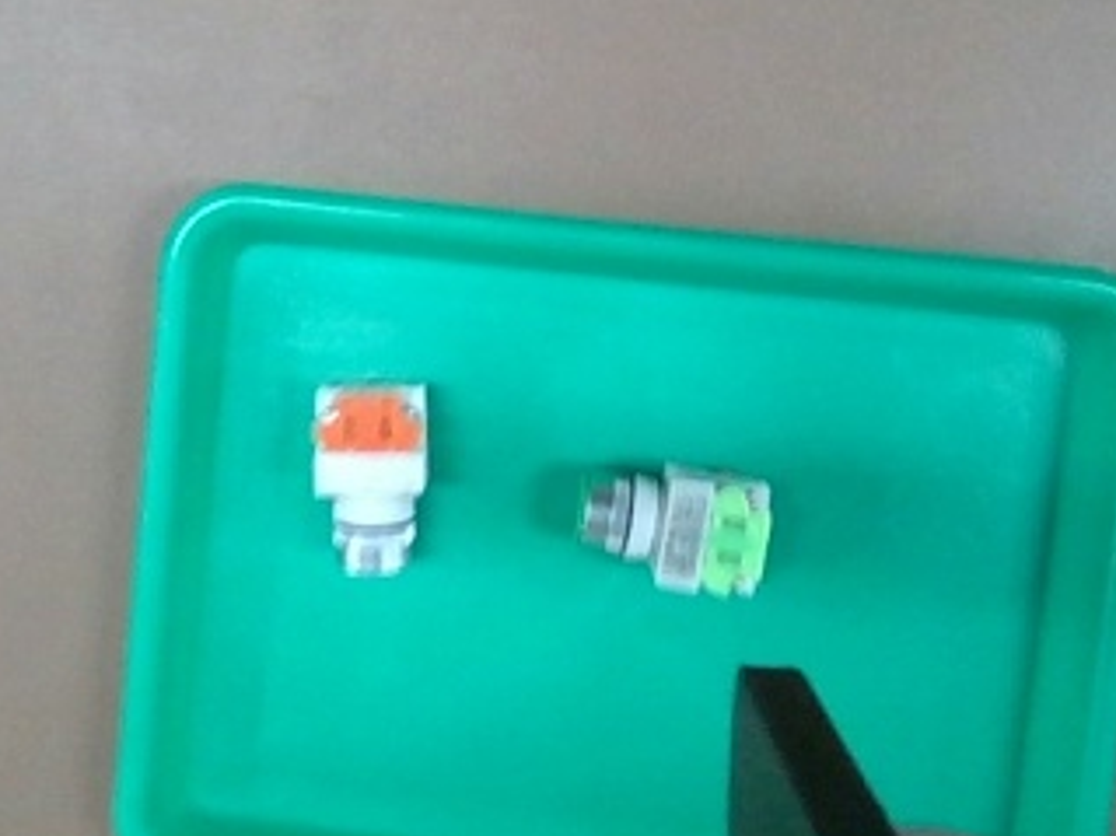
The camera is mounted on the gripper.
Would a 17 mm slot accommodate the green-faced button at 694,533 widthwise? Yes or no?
no

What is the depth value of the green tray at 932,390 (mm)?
474

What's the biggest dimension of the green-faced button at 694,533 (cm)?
6.1

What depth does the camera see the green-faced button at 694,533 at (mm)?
450

